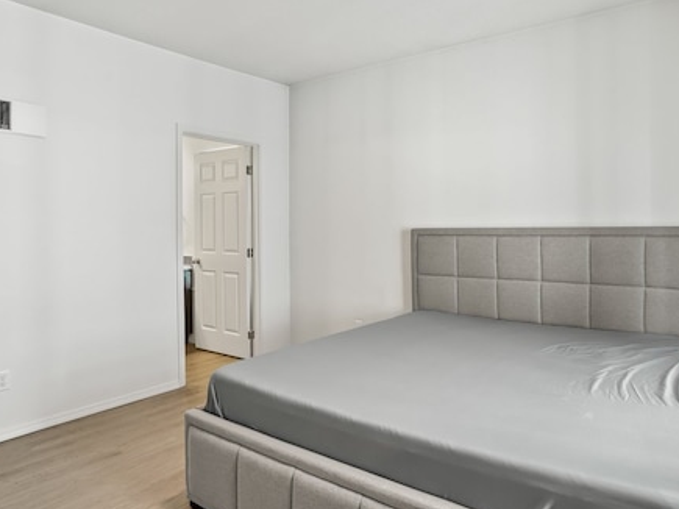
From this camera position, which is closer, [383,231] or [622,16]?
[622,16]

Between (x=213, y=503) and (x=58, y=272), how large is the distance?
6.20ft

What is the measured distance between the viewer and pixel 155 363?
12.5ft

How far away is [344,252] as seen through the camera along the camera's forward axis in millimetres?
4396

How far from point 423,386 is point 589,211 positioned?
5.96 feet

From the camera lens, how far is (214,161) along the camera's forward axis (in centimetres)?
492

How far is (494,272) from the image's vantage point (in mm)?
3440

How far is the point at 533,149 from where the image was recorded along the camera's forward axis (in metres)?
3.34

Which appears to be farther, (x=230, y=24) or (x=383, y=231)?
(x=383, y=231)

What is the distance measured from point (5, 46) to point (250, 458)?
2706 mm

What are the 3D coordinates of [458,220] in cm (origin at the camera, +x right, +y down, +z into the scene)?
(87, -25, 371)

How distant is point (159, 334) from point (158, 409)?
564 millimetres

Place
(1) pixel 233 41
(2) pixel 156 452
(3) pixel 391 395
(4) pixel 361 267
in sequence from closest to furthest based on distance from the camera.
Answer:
(3) pixel 391 395, (2) pixel 156 452, (1) pixel 233 41, (4) pixel 361 267

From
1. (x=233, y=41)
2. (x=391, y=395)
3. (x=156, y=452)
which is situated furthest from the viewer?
(x=233, y=41)

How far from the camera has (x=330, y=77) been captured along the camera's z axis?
4397 mm

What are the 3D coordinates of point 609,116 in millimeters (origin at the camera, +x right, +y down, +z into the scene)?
(1657, -849, 3034)

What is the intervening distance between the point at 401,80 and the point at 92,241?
2535 mm

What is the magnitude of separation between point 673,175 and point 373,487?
2.47 meters

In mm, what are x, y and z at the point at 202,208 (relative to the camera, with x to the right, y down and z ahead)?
(-1364, -464, 5079)

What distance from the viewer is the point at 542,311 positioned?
324 centimetres

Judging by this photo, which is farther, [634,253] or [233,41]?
[233,41]

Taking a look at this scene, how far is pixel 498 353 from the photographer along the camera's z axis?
2508 mm

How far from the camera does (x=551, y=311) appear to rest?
10.5 ft
